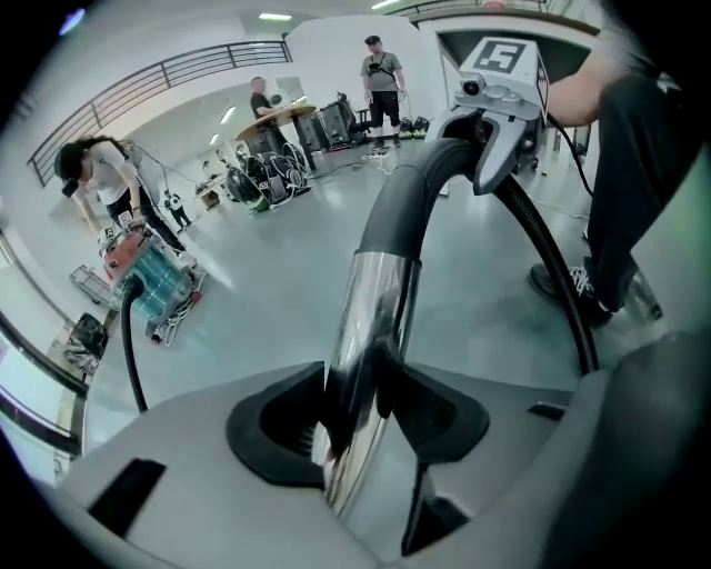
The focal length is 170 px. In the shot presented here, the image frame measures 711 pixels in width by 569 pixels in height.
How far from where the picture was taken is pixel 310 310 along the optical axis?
1.423ft

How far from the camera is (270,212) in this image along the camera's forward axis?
44.02 inches

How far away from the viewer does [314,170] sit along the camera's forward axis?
6.216 ft

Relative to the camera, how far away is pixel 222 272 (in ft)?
2.336

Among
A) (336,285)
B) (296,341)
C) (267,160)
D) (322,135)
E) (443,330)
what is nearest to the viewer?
(443,330)

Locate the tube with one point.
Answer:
(372,323)

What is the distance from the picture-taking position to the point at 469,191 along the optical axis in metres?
0.677

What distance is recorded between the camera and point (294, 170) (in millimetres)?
1202

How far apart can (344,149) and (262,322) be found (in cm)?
381.8

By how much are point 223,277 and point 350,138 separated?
3.661 meters

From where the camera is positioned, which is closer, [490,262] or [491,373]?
[491,373]

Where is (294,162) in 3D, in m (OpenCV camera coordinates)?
(-0.504, -0.992, 1.196)

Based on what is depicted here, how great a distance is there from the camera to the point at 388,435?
21.5 cm

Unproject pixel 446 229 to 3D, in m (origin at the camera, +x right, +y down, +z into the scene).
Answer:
(0.313, -0.176, 0.521)

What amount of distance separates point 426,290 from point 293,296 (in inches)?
14.53

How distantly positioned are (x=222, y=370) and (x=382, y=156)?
86.74 inches

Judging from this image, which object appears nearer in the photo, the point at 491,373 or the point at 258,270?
the point at 491,373

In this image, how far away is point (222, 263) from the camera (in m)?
0.781
